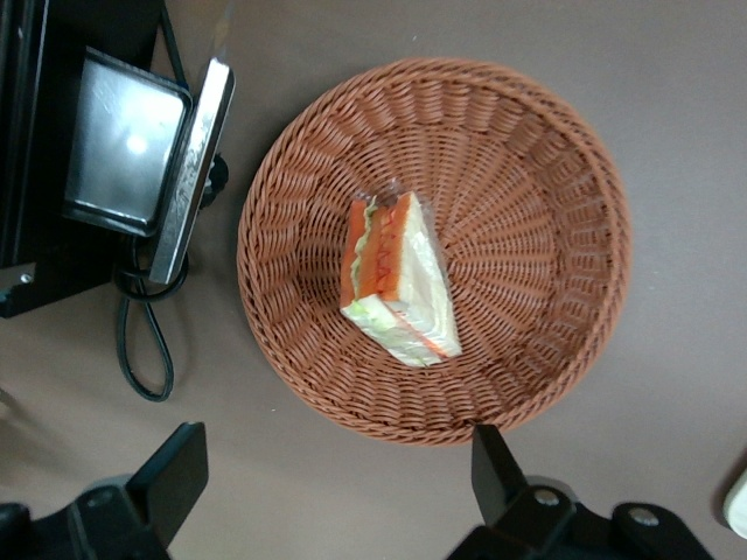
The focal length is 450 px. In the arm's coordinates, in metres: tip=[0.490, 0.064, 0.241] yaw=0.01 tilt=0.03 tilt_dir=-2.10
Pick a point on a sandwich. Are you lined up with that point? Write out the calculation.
Sandwich: pixel (395, 298)
Where the gripper would land: (359, 329)
Error right in the image ≈ 0.022 m
Error up in the image ≈ 0.027 m
Image right, in the arm's axes = (cos(yaw), sin(yaw)) = (cos(0.01), sin(0.01)) = (1.000, 0.010)
Image up, in the arm's axes = (-sin(yaw), cos(yaw)) = (-0.010, 1.000)
Move = error right * image right + error up * image up = 0.022 * (1.000, 0.010) + 0.027 * (-0.010, 1.000) = (0.022, 0.027) m
Target = tip + move = (0.490, 0.064) + (0.022, 0.027) = (0.512, 0.091) m
Length of the move = sqrt(0.022^2 + 0.027^2) = 0.035 m
Lined up (within 0.02 m)? 0.035 >= 0.02, so no
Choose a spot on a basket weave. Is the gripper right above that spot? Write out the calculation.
Basket weave: pixel (517, 180)
Where the gripper would land: (359, 329)
Error right in the image ≈ 0.124 m
Error up in the image ≈ 0.096 m
Image right, in the arm's axes = (cos(yaw), sin(yaw)) = (cos(0.01), sin(0.01)) = (1.000, 0.010)
Image up, in the arm's axes = (-sin(yaw), cos(yaw)) = (-0.010, 1.000)
Move = error right * image right + error up * image up = 0.124 * (1.000, 0.010) + 0.096 * (-0.010, 1.000) = (0.123, 0.097) m
Target = tip + move = (0.490, 0.064) + (0.123, 0.097) = (0.613, 0.161) m
Length of the move = sqrt(0.123^2 + 0.097^2) = 0.157 m
Lined up (within 0.02 m)? 0.157 >= 0.02, so no
